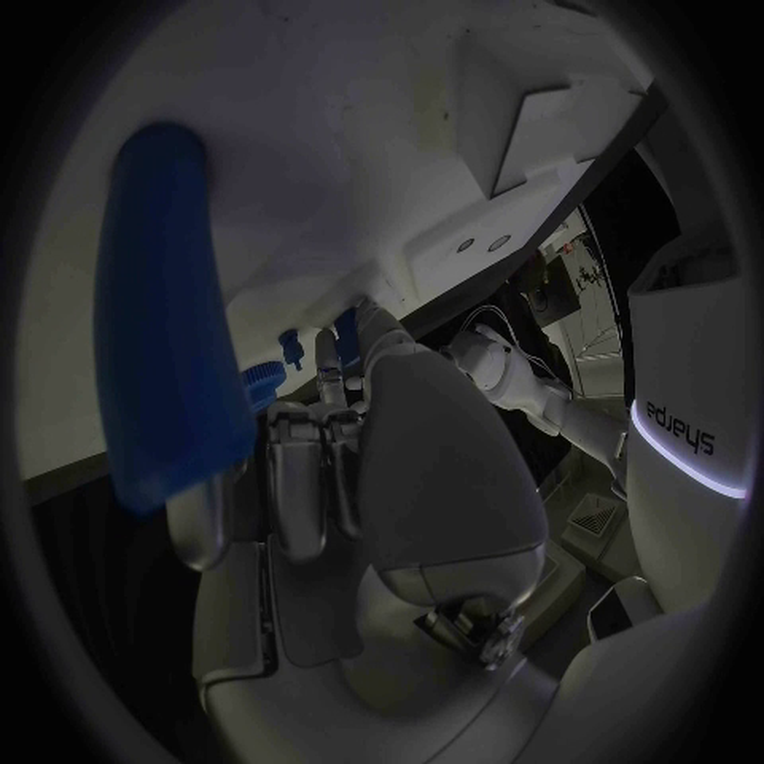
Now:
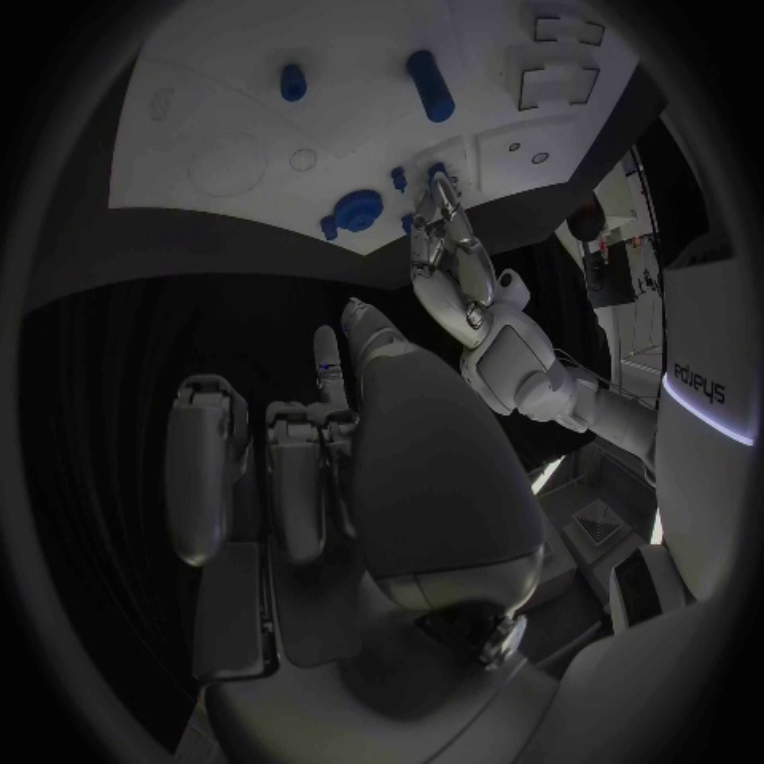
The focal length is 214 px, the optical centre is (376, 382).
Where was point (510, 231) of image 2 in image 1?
[455, 306]
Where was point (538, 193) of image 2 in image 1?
[489, 268]
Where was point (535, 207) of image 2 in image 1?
[483, 279]
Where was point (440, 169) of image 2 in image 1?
[351, 316]
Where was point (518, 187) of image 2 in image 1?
[466, 274]
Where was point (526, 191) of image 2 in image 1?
[475, 274]
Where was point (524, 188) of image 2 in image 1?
[473, 272]
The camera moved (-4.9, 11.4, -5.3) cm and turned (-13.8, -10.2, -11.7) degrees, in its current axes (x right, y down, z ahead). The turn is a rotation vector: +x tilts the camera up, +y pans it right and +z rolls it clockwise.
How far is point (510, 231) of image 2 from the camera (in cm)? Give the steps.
In image 1: (455, 306)
Lens distortion: too large to triangulate
Depth by eye ~ 42.1 cm
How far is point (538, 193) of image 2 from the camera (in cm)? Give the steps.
In image 1: (489, 268)
Lens distortion: too large to triangulate
Depth by eye ~ 24.1 cm
